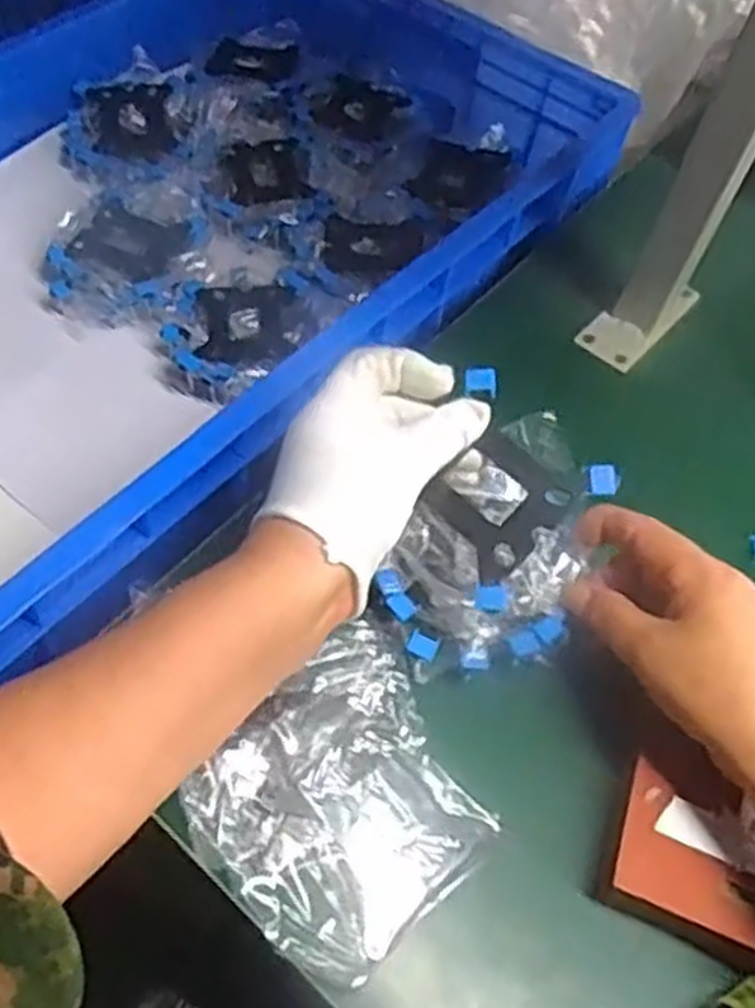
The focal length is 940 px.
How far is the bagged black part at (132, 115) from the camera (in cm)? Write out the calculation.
Edge pixels: (136, 47), (135, 182)
Actual size ≈ 10.8 cm
Apparent size = √((136 - 135)² + (182 - 47)²) = 135 px
Distance = focal length · actual size / apparent size = 940 · 10.8 / 135 = 75.2 cm
